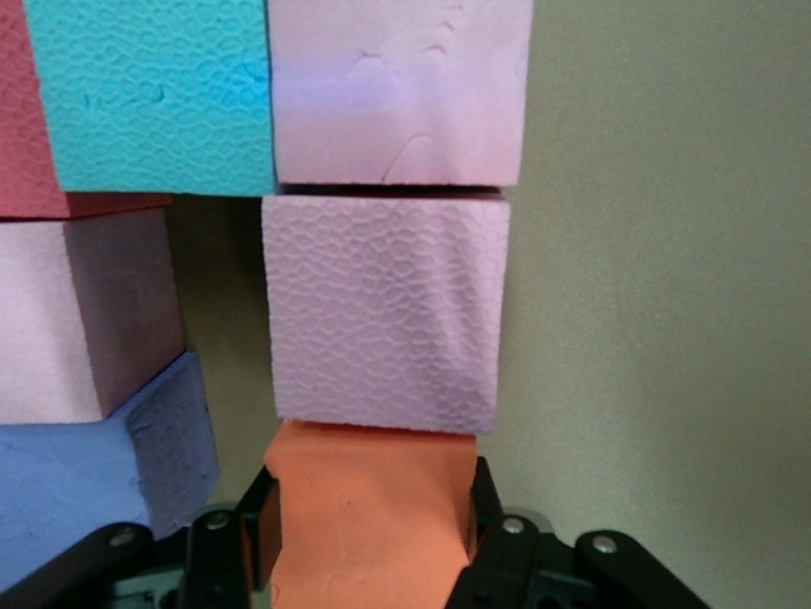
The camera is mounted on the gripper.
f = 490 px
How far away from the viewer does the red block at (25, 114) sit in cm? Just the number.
12.3
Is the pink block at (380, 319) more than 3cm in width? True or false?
true
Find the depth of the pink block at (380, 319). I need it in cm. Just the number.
12.1
